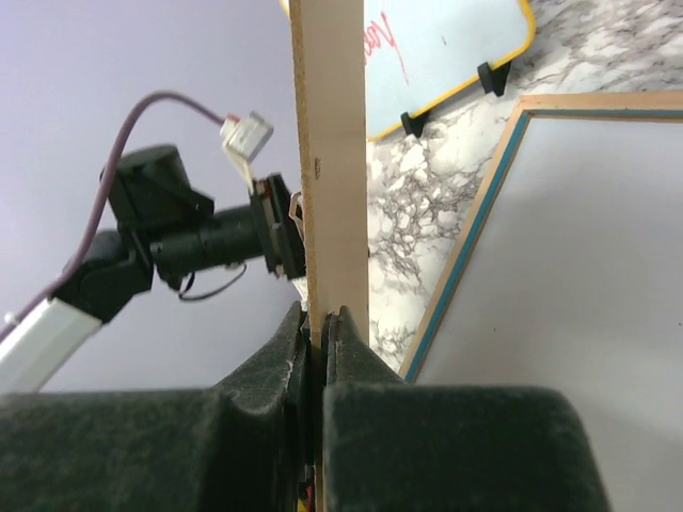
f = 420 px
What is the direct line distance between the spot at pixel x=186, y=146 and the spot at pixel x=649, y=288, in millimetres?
740 millimetres.

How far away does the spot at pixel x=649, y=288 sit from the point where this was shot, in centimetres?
29 centimetres.

